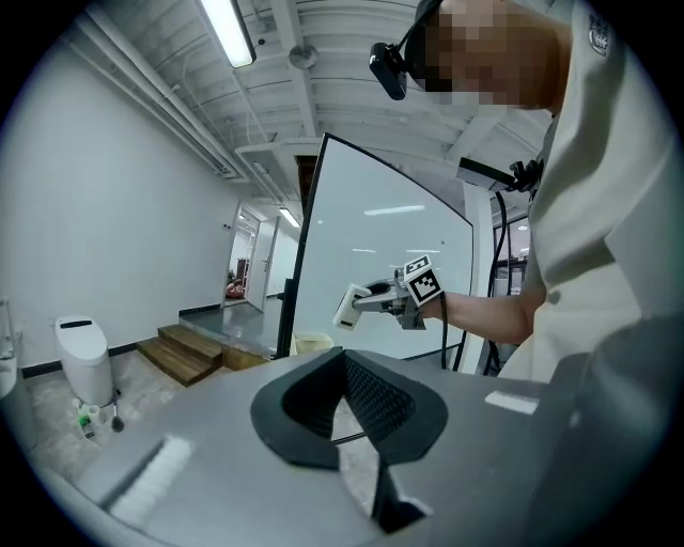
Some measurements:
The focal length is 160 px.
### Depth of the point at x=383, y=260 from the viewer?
It's roughly 24.6 inches from the lens.

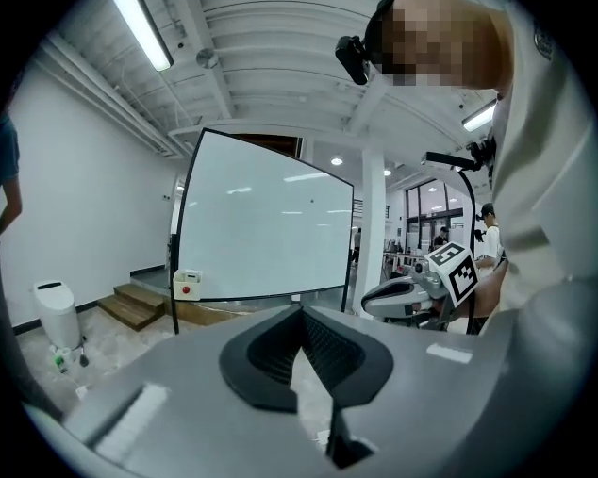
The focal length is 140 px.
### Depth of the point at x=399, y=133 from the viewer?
It's roughly 62.8 inches from the lens.

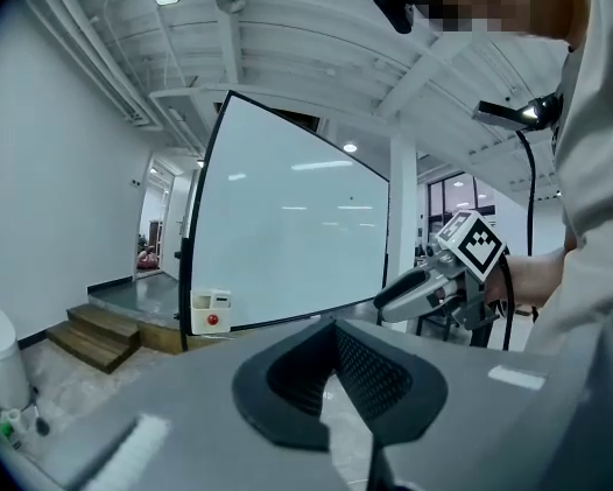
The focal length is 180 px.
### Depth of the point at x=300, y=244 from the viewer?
It's roughly 30.7 inches from the lens.

